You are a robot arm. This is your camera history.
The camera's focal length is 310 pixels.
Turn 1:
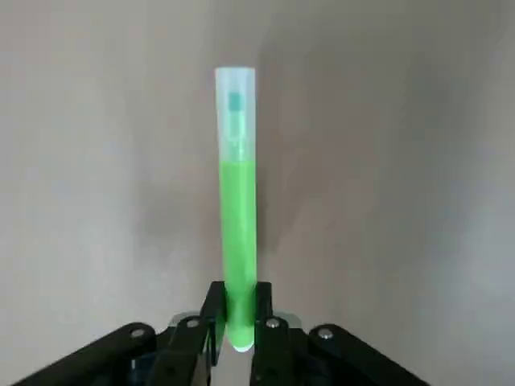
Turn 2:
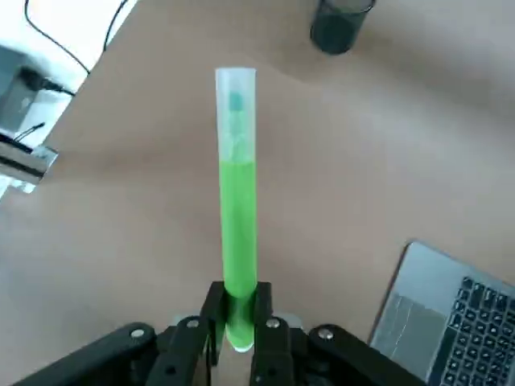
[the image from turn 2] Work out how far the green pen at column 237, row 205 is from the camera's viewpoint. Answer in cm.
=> 12.3
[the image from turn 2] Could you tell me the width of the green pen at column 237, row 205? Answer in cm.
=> 1.5
